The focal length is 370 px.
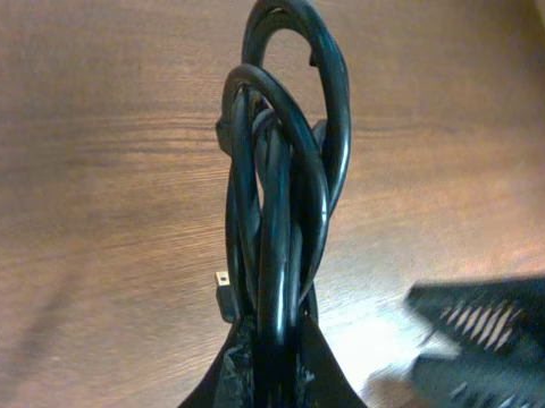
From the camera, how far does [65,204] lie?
272mm

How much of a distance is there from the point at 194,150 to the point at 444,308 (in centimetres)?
23.3

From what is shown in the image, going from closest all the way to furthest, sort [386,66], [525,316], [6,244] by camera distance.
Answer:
[525,316], [6,244], [386,66]

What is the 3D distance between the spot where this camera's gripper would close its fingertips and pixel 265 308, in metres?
0.022

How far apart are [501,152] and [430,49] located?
19.3 cm

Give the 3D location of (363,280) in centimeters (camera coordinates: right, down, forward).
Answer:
(9.5, 7.9, 38.0)

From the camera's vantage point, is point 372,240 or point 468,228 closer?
point 372,240

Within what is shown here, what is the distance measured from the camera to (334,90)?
81mm

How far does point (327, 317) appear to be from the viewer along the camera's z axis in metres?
0.350

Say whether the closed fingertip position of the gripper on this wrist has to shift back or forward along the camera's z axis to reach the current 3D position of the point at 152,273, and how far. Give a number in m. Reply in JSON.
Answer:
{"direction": "forward", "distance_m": 0.193}

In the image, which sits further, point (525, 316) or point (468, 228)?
point (468, 228)

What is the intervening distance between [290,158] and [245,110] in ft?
0.071

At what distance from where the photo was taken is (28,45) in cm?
28.6

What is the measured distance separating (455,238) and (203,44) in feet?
1.229

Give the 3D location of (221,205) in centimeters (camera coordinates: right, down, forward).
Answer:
(-4.4, 0.1, 32.7)

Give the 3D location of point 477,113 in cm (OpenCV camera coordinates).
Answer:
(31.3, -13.8, 55.0)

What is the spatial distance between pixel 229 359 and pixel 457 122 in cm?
54.7

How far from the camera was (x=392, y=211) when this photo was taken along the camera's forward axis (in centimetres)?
42.0

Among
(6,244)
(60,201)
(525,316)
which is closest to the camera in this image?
(525,316)

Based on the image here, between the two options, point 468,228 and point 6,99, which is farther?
point 468,228

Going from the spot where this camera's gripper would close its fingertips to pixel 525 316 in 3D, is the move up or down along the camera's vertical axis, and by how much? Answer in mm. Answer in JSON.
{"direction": "down", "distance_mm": 24}

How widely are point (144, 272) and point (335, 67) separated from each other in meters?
0.248

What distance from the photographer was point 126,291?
0.909 ft

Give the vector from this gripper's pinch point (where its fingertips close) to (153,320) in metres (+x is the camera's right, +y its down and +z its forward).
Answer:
(-0.092, 0.054, 0.186)

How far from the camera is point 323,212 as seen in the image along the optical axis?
0.086 metres

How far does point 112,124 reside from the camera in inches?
11.83

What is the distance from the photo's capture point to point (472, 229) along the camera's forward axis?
48.2cm
